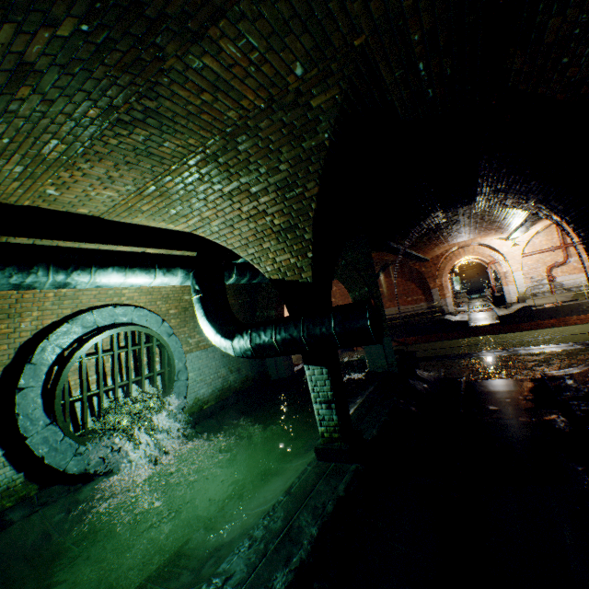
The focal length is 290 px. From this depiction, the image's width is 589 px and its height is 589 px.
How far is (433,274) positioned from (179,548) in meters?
21.6

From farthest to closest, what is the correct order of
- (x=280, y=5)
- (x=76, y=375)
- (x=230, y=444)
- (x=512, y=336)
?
(x=512, y=336) → (x=230, y=444) → (x=76, y=375) → (x=280, y=5)

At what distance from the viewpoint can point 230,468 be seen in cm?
609

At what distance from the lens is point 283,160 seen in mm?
3426

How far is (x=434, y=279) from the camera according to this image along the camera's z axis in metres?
21.5

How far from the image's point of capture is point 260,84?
2525 mm

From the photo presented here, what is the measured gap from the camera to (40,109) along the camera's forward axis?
2.11 meters

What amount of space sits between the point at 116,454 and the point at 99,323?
2725 mm

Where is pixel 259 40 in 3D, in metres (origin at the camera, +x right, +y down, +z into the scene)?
(-0.25, -1.83, 2.13)

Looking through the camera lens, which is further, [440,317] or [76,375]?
[440,317]

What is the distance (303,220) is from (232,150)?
127cm

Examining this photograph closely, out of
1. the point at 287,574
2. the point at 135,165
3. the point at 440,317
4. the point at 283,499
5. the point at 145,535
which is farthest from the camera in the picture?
the point at 440,317

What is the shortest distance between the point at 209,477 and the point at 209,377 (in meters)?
3.25

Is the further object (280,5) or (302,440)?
(302,440)

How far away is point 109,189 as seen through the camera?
12.0 feet

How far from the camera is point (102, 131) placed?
267 centimetres

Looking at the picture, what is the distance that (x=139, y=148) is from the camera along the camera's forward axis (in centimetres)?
302

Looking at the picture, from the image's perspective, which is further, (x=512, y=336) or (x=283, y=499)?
(x=512, y=336)

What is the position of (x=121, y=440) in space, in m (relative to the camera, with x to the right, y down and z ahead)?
(-3.71, 3.12, 6.29)

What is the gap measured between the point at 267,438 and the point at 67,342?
4.79 m

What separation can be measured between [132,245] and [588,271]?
2379 cm

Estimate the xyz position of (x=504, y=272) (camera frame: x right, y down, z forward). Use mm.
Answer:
(13947, -1434, 19531)

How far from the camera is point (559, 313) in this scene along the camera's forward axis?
1656 centimetres
